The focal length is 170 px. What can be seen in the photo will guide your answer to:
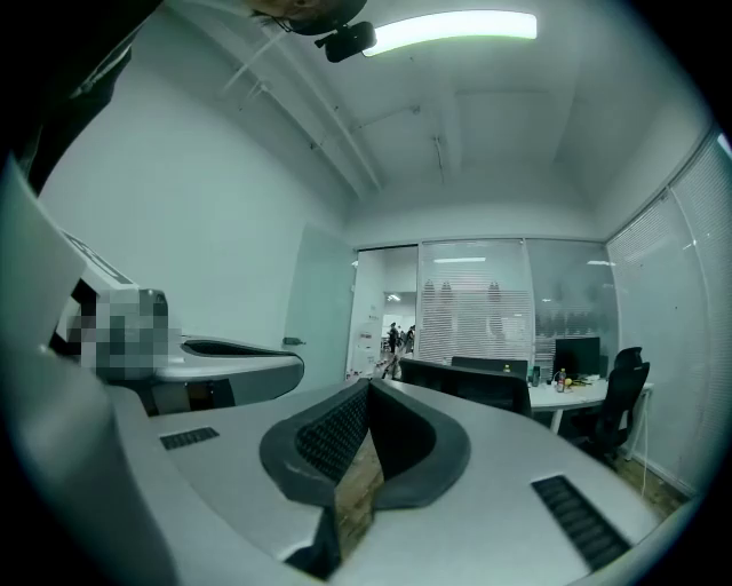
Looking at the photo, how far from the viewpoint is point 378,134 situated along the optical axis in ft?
5.870

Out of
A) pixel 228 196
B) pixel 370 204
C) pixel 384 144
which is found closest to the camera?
pixel 228 196

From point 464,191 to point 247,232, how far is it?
257.3cm

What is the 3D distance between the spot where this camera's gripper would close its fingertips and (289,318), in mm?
1880

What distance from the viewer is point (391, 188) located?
2439 millimetres

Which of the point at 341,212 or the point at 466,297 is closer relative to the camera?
the point at 466,297

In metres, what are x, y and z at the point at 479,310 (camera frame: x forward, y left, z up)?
(1.649, -1.198, -0.184)

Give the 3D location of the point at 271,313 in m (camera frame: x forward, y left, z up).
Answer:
(1.633, 0.978, -0.200)

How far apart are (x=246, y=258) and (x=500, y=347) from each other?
265.6 cm

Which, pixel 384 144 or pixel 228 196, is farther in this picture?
pixel 384 144

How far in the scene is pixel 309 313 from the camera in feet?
6.466

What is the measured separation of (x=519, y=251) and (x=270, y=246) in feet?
8.748

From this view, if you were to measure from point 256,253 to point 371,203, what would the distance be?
1872 mm

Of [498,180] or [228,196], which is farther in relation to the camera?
[498,180]

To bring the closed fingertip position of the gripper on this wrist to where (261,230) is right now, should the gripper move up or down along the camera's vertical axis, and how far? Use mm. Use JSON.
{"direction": "up", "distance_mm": 681}

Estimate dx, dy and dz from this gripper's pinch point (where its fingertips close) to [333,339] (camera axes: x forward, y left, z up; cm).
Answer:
(213.8, 44.5, -56.1)

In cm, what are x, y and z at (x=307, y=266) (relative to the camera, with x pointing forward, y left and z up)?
(196.3, 70.9, 32.3)

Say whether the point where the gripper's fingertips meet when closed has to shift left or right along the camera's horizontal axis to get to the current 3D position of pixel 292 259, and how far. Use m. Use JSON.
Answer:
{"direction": "left", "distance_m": 0.833}

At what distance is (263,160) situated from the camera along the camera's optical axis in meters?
1.416

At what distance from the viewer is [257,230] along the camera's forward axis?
4.865ft

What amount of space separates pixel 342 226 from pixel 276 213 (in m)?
1.068

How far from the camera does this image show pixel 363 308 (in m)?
2.452

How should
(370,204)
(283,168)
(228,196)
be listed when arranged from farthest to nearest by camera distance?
(370,204), (283,168), (228,196)

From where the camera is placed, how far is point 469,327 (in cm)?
167.1

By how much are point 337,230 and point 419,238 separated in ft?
3.798

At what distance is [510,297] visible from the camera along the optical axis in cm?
150.9

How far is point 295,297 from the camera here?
1841 mm
